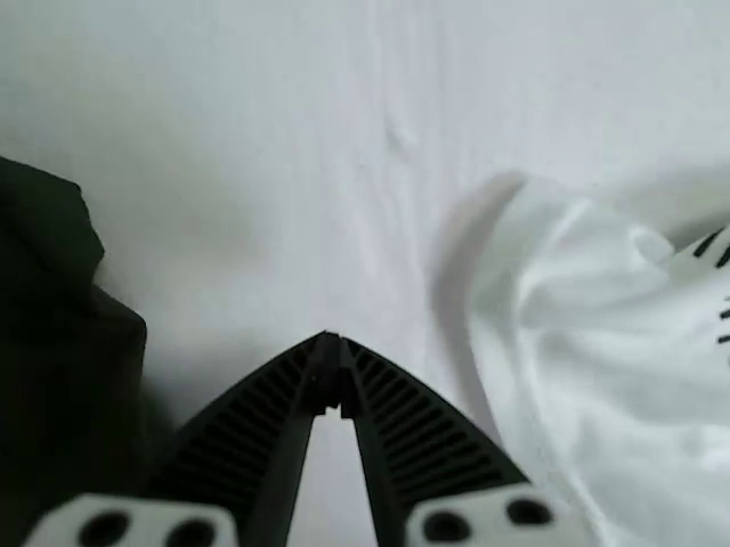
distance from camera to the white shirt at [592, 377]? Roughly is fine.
Around 17 cm.
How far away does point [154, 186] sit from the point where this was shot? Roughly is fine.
Around 15 cm.
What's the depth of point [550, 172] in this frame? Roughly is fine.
Around 15 cm.
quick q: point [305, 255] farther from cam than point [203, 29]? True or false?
True.
